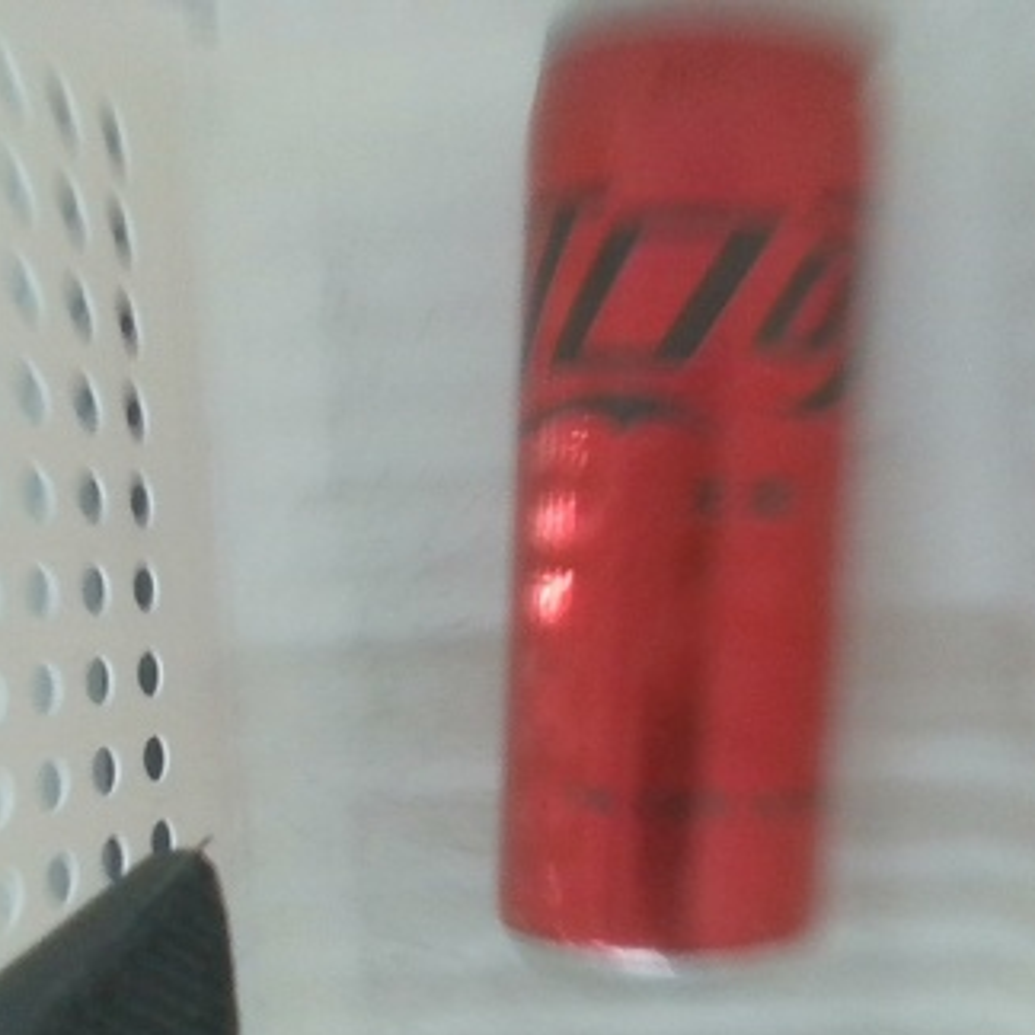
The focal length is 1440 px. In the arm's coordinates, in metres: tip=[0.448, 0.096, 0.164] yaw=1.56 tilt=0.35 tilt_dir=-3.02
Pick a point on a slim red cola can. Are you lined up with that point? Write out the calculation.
Slim red cola can: at (726, 659)
Spot straight below the gripper: (686, 779)
Gap right in the picture ≈ 0.007 m
Gap up in the picture ≈ 0.017 m
Picture right, in the arm's axes = (cos(yaw), sin(yaw)) = (cos(1.56), sin(1.56)) = (0.011, 1.000)
Picture up, in the arm's axes = (-sin(yaw), cos(yaw)) = (-1.000, 0.011)
Move = gap right × picture right + gap up × picture up = 0.007 × (0.011, 1.000) + 0.017 × (-1.000, 0.011) = (-0.017, 0.007) m
Target = tip + move = (0.448, 0.096) + (-0.017, 0.007) = (0.431, 0.103) m
Distance to move = √((-0.017)² + 0.007²) = 0.018 m
Lined up (within 0.02 m)? 0.018 < 0.02, so yes
